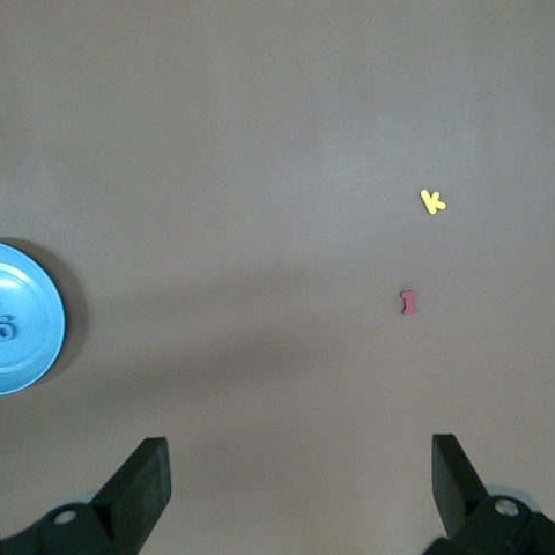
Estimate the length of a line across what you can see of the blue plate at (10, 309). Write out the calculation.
True span ≈ 18.6 cm
Edge pixels: (11, 248), (11, 392)
Span in the image = 392 − 248 = 144 px
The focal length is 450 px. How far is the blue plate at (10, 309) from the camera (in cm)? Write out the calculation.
Distance from the camera = focal length × true span ÷ span in the image = 450 × 18.6 ÷ 144 = 58.1 cm
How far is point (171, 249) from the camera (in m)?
0.573
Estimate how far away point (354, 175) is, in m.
0.570
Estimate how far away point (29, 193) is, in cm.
55.6
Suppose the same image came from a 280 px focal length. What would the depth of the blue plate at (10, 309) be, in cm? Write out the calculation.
Distance from the camera = focal length × true span ÷ span in the image = 280 × 18.6 ÷ 144 = 36.2 cm
